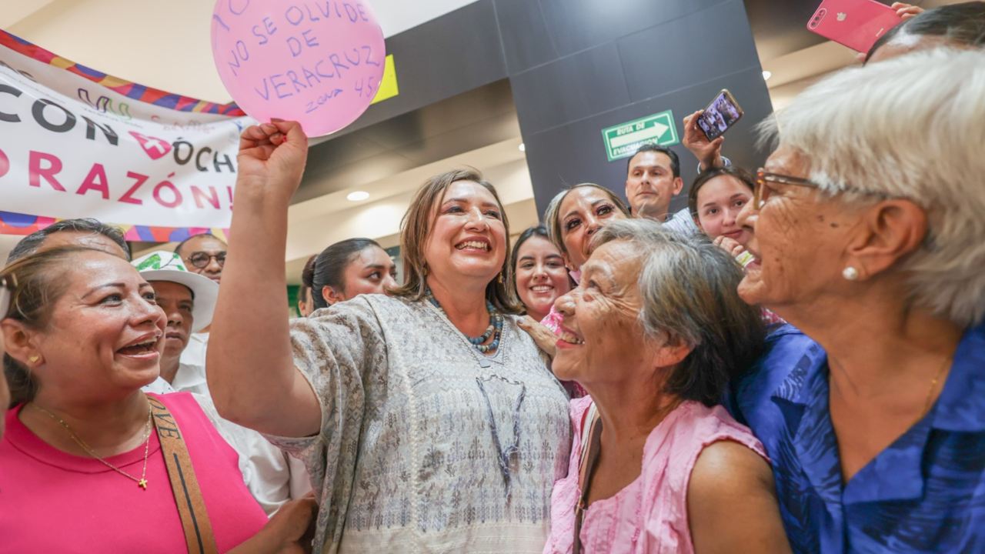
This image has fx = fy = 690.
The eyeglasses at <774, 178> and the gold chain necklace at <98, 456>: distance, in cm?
93.1
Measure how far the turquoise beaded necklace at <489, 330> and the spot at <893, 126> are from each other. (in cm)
63.1
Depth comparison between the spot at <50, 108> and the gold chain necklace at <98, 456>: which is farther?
spot at <50, 108>
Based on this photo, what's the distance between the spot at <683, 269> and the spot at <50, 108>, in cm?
150.2
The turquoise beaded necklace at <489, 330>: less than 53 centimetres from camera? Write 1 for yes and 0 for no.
0
